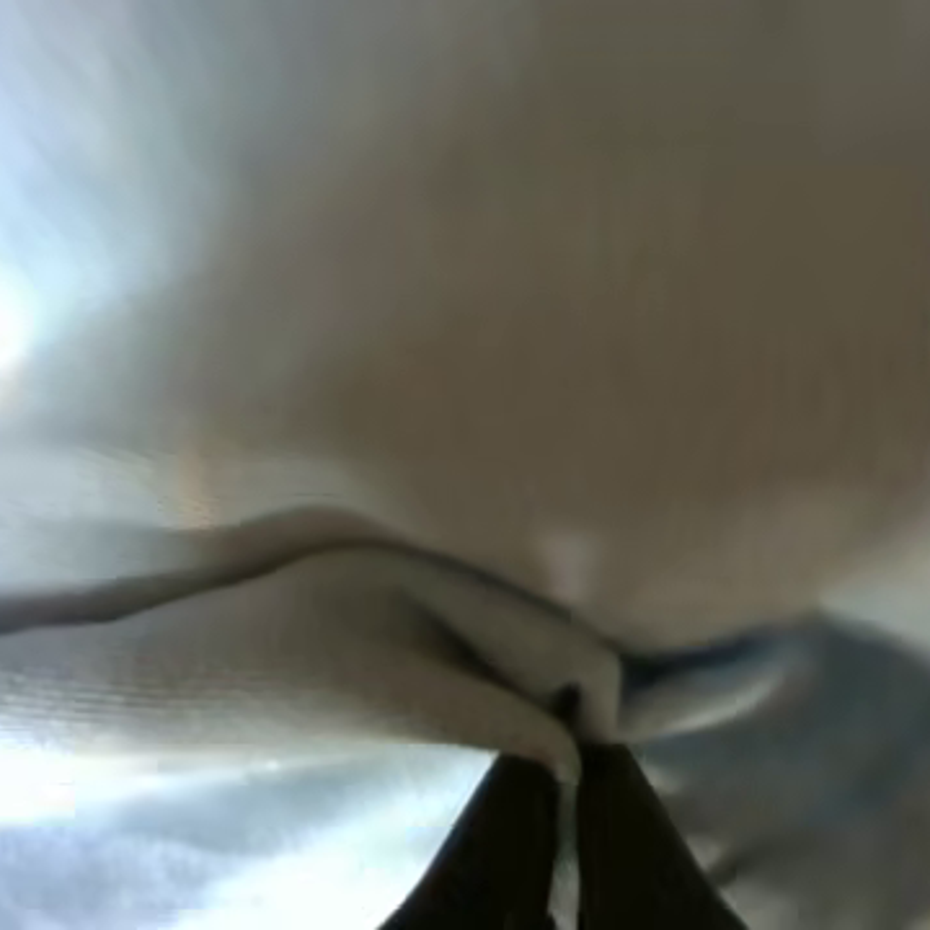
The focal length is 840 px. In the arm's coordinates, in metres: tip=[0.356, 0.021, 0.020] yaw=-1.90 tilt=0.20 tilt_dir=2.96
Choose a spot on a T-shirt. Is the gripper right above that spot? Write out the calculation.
T-shirt: pixel (517, 308)
Going straight down, the gripper lands at: (558, 619)
Offset right in the image ≈ -0.004 m
Offset up in the image ≈ 0.043 m
Image right, in the arm's axes = (cos(yaw), sin(yaw)) = (cos(-1.90), sin(-1.90)) = (-0.323, -0.946)
Image up, in the arm's axes = (-sin(yaw), cos(yaw)) = (0.946, -0.323)
Move = offset right × image right + offset up × image up = -0.004 × (-0.323, -0.946) + 0.043 × (0.946, -0.323) = (0.042, -0.010) m
Target = tip + move = (0.356, 0.021) + (0.042, -0.010) = (0.398, 0.011) m
Length of the move = √(0.042² + (-0.010)²) = 0.043 m
Lined up (within 0.02 m)? 0.043 ≥ 0.02, so no
